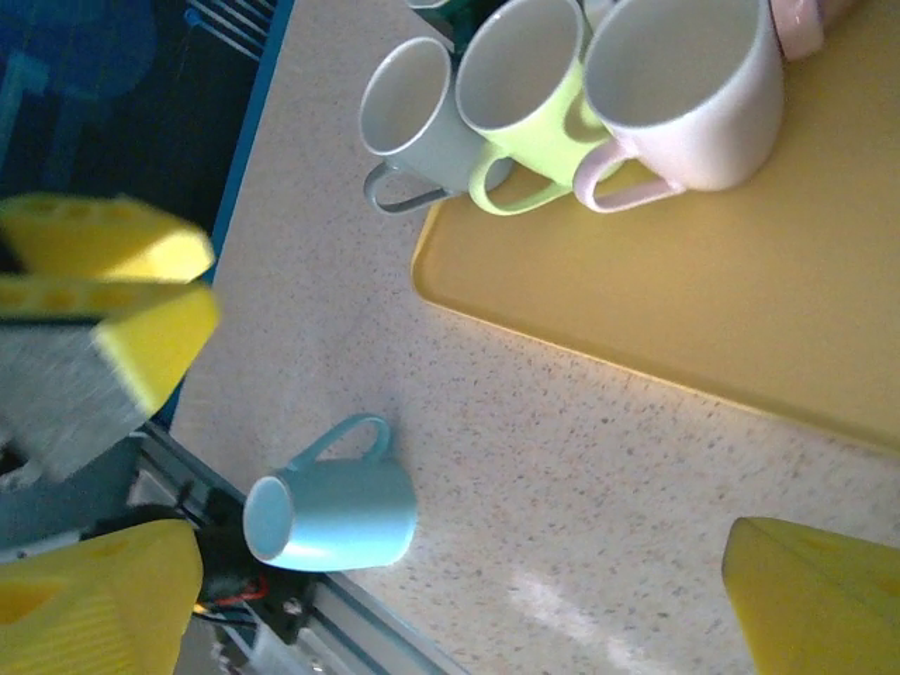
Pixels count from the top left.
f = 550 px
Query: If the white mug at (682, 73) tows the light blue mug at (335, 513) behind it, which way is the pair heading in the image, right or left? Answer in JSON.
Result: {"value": "right"}
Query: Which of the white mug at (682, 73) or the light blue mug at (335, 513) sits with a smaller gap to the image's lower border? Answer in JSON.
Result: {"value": "the light blue mug"}
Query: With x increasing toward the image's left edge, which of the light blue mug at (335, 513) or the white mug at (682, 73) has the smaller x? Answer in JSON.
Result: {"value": "the white mug"}
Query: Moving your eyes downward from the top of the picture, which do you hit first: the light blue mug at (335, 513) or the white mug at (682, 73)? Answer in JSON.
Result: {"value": "the white mug"}
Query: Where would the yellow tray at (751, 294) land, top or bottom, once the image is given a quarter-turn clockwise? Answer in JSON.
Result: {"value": "bottom"}
